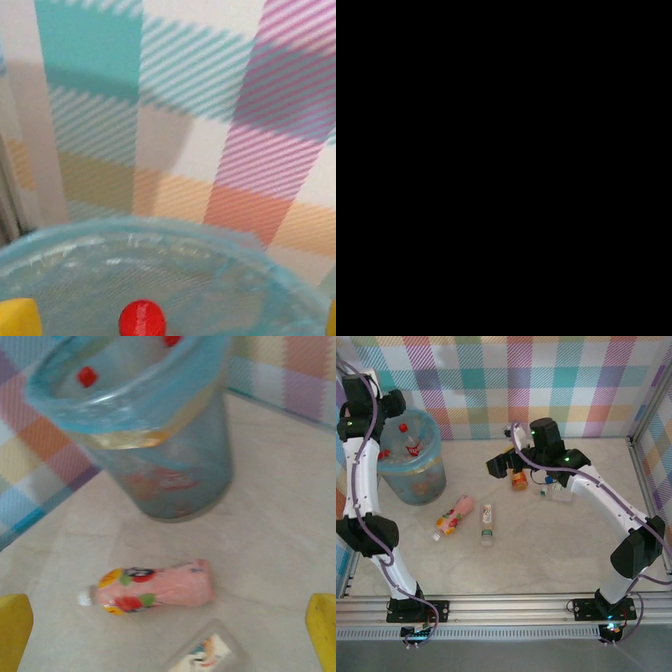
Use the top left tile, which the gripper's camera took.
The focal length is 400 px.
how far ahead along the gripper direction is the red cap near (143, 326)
0.110 meters forward.

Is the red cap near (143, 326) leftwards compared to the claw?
Yep.

